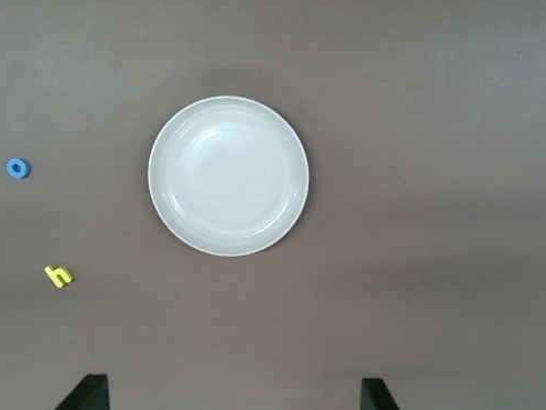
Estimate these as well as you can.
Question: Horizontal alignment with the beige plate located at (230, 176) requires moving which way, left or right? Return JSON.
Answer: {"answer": "left"}

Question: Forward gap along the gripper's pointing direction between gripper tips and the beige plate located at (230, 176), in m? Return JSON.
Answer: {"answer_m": 0.399}

